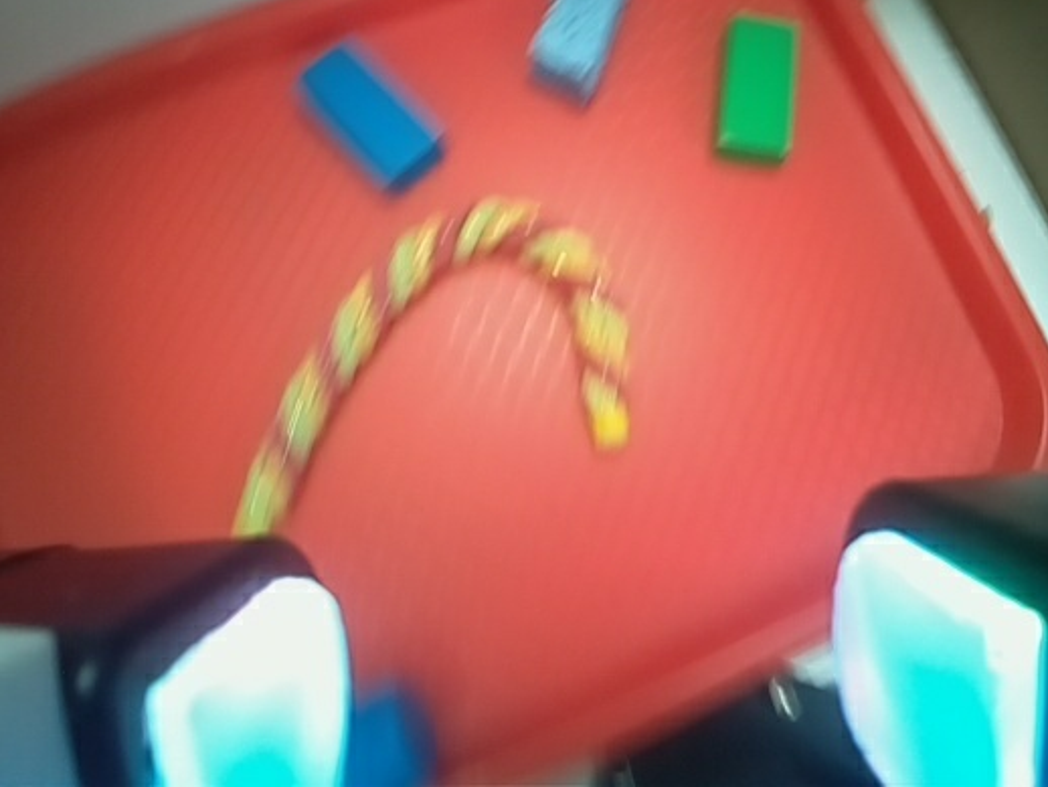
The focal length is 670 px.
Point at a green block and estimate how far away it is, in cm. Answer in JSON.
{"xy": [759, 85], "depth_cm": 27.0}
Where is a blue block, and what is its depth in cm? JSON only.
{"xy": [369, 114], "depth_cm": 25.8}
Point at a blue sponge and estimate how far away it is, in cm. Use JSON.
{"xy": [585, 13], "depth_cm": 26.5}
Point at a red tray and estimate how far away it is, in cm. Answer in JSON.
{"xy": [836, 322], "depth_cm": 26.7}
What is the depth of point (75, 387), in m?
0.239
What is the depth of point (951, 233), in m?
0.268
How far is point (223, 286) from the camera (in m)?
0.251
